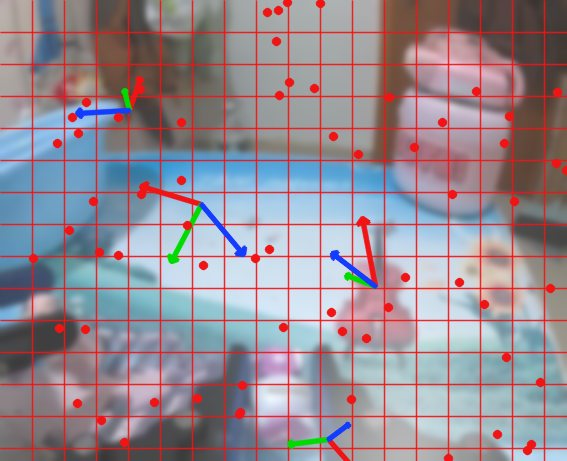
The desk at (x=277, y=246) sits 241 millimeters from the camera.
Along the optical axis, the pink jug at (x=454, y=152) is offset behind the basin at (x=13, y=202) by 63 millimeters.
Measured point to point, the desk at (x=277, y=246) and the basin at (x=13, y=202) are 195 millimeters apart.
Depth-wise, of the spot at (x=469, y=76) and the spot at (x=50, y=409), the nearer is the spot at (x=50, y=409).
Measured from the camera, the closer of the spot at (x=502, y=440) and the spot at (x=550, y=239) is the spot at (x=502, y=440).
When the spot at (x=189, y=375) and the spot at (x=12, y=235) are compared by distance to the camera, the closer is the spot at (x=189, y=375).
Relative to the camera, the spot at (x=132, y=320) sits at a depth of 181 millimeters.
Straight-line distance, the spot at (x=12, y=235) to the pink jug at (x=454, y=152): 342 millimeters.
